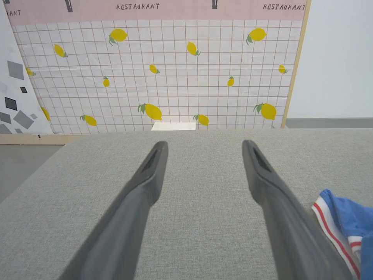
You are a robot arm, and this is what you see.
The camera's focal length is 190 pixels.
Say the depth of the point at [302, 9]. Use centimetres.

approximately 63.1 cm

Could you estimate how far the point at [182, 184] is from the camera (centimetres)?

approximately 29.1 cm

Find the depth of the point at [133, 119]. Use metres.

approximately 0.900 m

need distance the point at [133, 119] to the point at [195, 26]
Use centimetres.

approximately 47.7 cm

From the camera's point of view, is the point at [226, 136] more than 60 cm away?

no

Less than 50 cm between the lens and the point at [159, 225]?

yes

